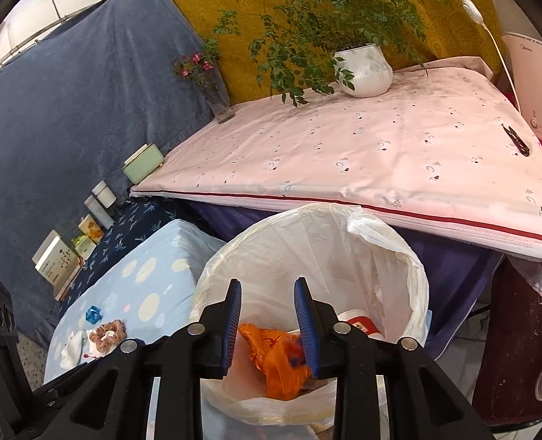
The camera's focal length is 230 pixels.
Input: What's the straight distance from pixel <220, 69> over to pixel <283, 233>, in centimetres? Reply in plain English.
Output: That's roughly 106.2 centimetres.
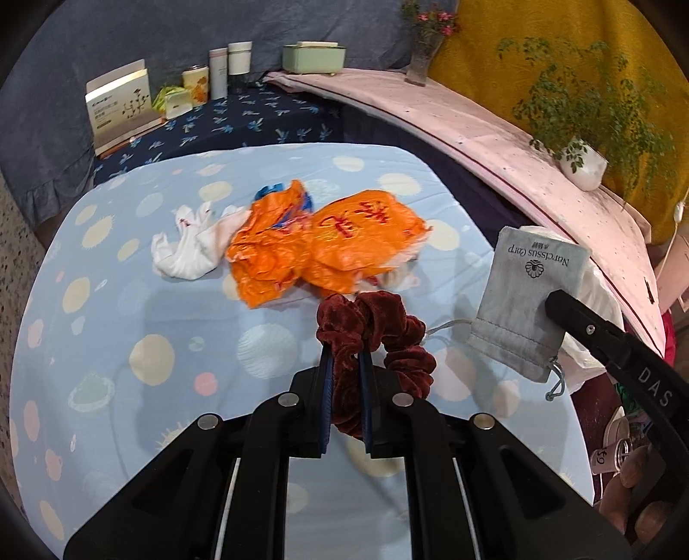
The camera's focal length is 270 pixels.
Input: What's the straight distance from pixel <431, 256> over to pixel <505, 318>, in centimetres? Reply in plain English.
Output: That's roughly 13.4 centimetres.
